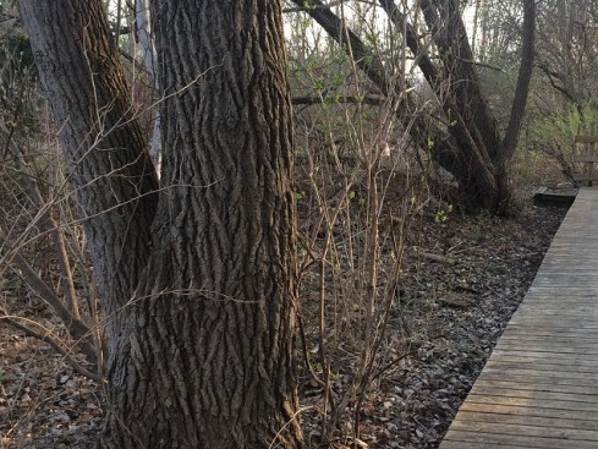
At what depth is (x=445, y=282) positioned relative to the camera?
9.19 m

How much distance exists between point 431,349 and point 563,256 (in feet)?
10.4

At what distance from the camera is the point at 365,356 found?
464 centimetres

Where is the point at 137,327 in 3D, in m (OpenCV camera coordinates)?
(-0.77, 0.50, 3.91)

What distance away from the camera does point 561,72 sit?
17870 mm

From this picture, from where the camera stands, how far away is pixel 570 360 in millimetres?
5216

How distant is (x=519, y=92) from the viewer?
13110 mm

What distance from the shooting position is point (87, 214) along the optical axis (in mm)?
4084

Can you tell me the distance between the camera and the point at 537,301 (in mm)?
6934

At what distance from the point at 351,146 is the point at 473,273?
5.13m

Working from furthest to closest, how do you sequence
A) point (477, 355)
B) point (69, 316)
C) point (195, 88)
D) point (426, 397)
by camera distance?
point (477, 355), point (426, 397), point (69, 316), point (195, 88)

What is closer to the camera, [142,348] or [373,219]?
[142,348]

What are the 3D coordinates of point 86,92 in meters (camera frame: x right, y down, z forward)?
(-1.04, -0.66, 4.12)

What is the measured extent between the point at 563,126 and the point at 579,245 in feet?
25.5

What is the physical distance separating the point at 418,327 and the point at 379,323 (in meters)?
2.42

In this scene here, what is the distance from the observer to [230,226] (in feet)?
12.4

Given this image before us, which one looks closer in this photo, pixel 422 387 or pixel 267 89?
pixel 267 89

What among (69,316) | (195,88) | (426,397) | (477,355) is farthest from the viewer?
(477,355)

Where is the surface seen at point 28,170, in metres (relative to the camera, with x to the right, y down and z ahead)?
(-1.70, -0.34, 5.29)

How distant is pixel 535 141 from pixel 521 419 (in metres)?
14.6

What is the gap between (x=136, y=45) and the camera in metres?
6.88

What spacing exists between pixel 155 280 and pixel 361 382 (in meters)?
1.53

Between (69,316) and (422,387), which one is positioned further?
(422,387)
